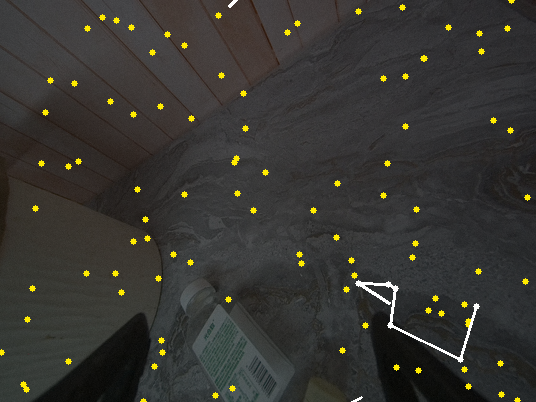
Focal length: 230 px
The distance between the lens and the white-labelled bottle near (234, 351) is 216 millimeters.
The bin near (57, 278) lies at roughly 220 millimeters from the camera.
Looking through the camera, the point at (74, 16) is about 310 millimeters away.
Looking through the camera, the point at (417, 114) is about 259 millimeters away.
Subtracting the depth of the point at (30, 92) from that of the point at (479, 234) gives -170 millimeters.
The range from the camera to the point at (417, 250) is 216 millimeters.
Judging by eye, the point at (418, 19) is 301 millimeters from the camera.
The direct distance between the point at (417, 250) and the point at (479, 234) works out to 48 millimeters.
